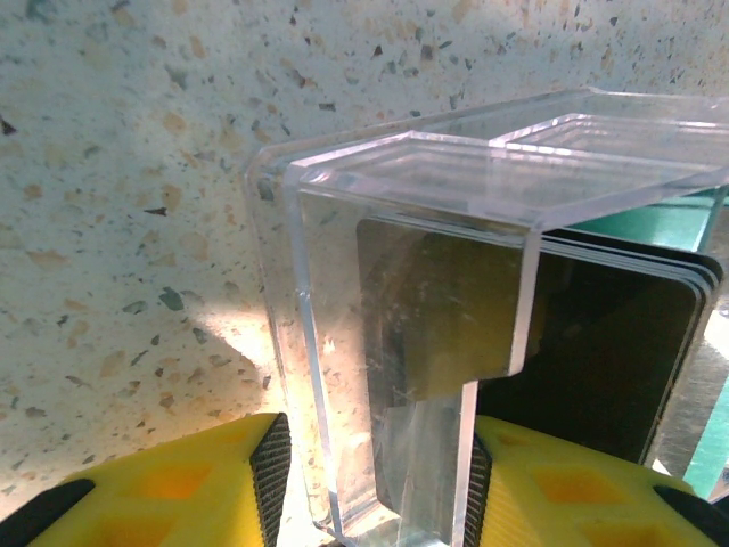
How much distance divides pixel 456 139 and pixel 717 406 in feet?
0.279

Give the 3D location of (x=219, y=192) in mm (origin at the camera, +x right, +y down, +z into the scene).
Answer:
(-25, -14, 75)

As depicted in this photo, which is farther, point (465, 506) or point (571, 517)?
point (465, 506)

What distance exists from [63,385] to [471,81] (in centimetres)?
9.7

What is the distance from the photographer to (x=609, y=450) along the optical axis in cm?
7.9

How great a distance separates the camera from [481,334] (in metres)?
0.059

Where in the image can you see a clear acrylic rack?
(398, 182)

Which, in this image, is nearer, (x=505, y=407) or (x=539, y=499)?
(x=539, y=499)

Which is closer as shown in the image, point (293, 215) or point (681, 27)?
point (293, 215)

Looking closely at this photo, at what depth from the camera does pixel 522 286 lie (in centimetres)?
5.3

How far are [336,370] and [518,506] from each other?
0.036 m

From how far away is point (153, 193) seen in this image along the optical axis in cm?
6.9

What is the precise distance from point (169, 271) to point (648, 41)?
14.1 cm

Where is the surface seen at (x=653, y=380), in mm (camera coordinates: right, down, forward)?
(47, 18, 72)

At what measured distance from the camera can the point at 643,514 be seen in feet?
0.182

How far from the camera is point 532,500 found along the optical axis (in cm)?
5.8

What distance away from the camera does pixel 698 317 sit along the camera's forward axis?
66 mm

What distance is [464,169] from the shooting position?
0.071 meters
